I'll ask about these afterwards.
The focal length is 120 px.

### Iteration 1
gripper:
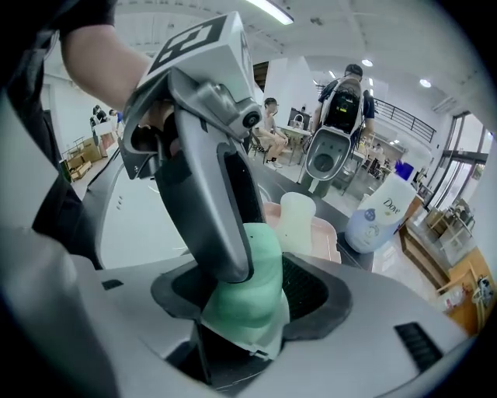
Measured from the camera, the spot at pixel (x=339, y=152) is 2.7 feet away.
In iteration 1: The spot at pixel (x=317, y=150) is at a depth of 3.2 feet.
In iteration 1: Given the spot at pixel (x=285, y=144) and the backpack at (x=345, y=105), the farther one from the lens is the spot at pixel (x=285, y=144).

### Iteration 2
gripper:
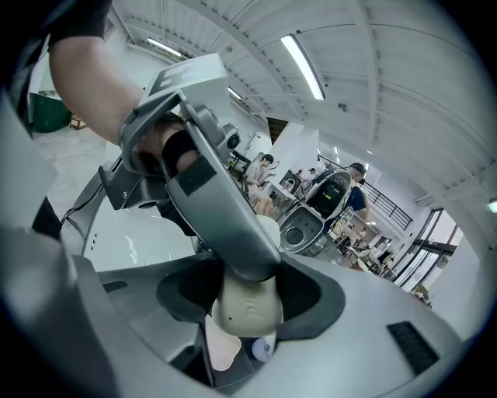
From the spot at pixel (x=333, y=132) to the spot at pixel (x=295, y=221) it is 8.4 feet.
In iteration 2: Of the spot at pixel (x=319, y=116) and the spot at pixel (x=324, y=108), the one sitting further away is the spot at pixel (x=319, y=116).
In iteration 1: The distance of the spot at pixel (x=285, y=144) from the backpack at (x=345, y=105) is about 4.8 feet.
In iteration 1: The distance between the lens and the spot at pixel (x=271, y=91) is 8.6 feet.
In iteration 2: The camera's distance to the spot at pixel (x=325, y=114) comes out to 7.1 feet.
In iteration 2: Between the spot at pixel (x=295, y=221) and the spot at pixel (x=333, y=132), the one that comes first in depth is the spot at pixel (x=295, y=221).
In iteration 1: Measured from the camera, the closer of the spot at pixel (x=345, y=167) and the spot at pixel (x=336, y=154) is the spot at pixel (x=336, y=154).
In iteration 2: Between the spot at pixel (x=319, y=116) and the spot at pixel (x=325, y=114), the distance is 0.9 feet.
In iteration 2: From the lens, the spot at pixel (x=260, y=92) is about 10.1 feet away.
